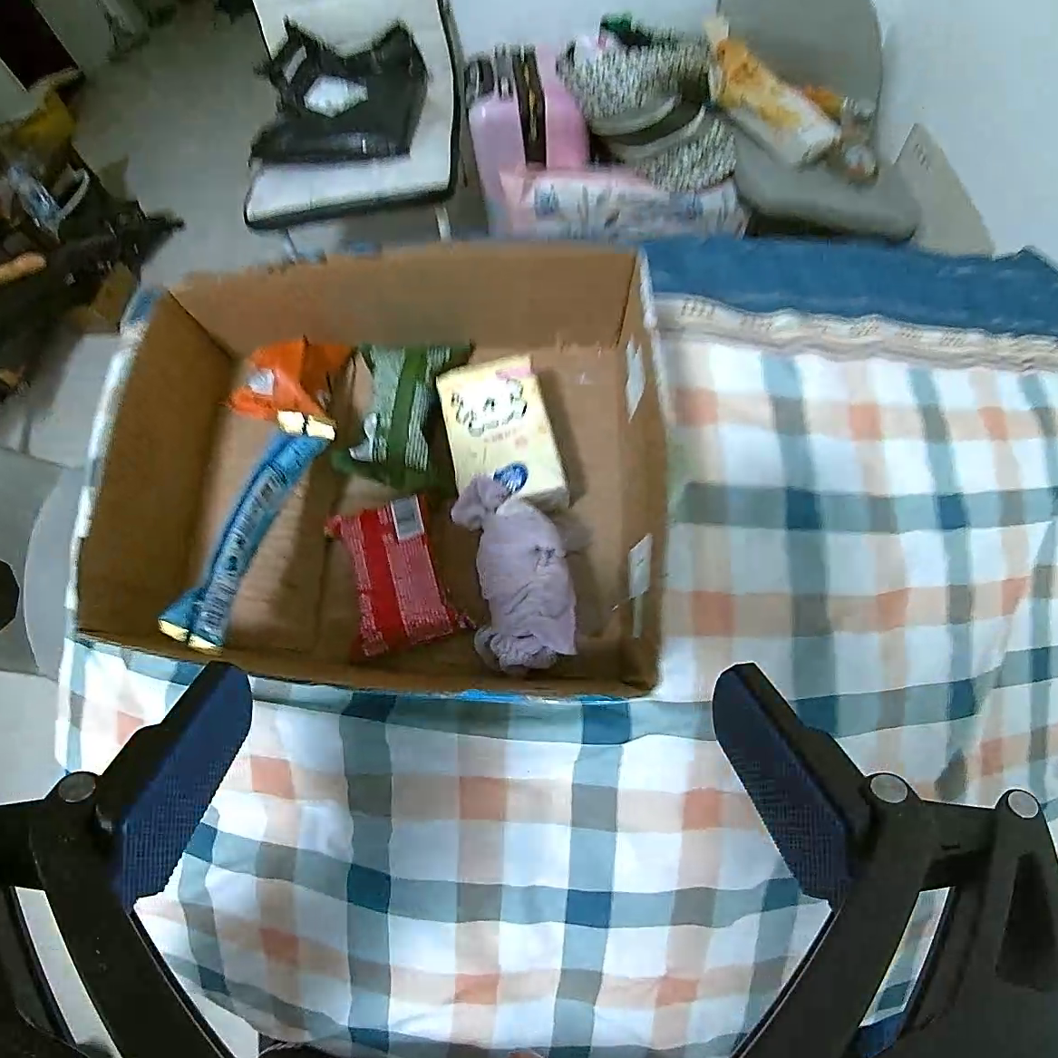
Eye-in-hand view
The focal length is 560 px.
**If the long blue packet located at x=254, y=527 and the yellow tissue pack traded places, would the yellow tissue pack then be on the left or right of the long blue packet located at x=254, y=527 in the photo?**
Left

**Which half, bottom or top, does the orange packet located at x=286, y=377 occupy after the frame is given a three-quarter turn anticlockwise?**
Top

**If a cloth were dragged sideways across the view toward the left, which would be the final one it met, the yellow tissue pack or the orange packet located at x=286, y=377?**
The orange packet

